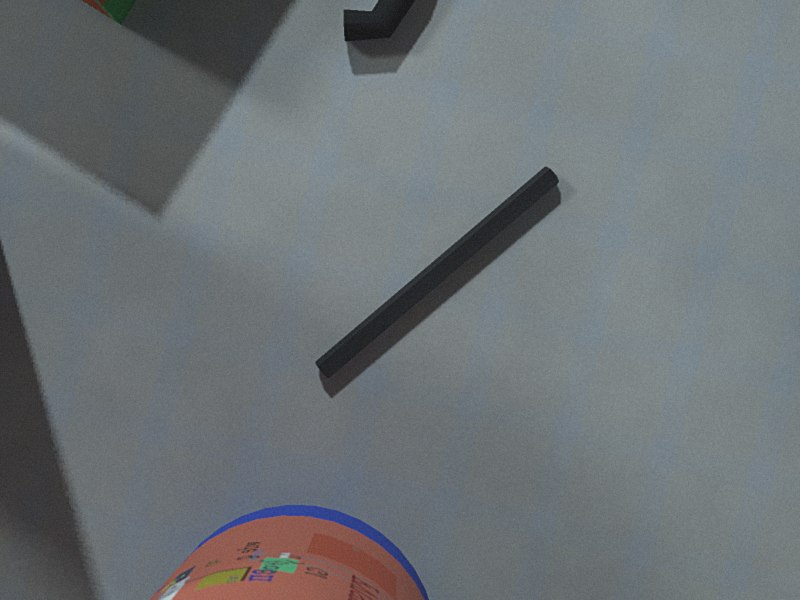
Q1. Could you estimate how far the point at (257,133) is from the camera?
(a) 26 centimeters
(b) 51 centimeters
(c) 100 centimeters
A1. a

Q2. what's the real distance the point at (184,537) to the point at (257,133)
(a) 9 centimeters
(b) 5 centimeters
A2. a

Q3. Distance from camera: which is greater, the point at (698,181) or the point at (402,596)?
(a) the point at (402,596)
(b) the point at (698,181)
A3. b

